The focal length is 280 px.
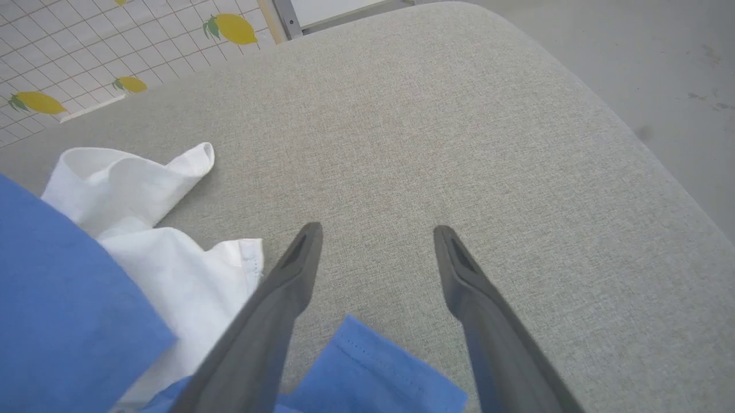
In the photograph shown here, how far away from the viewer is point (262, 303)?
6.9cm

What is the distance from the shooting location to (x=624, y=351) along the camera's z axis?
0.147m

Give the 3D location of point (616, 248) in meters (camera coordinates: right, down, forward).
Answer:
(0.156, 0.027, 0.174)

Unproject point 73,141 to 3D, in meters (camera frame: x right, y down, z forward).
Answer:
(-0.327, -0.071, 0.299)

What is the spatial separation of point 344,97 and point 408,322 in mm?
202

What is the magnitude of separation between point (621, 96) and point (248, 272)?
37.86 inches

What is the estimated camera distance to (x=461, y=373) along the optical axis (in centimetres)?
14.8

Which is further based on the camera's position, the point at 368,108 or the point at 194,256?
the point at 368,108

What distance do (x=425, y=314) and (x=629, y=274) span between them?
0.126 m

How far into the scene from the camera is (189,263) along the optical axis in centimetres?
17.8

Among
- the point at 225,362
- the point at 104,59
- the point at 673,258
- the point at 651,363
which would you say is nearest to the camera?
the point at 225,362

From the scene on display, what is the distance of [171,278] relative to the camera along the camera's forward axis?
17.6 cm

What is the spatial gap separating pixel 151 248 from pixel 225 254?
4.8cm

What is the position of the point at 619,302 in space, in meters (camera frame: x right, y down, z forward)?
(0.145, 0.056, 0.159)

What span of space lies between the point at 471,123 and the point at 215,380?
23.8 centimetres

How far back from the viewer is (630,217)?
0.601 feet

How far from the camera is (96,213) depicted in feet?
0.589

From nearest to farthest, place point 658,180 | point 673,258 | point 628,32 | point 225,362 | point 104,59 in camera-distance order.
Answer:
point 225,362
point 673,258
point 658,180
point 104,59
point 628,32

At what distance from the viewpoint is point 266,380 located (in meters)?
0.061

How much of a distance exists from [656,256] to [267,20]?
0.884 metres

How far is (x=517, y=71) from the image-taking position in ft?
0.866

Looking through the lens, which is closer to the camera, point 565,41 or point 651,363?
point 651,363

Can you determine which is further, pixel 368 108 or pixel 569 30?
pixel 569 30
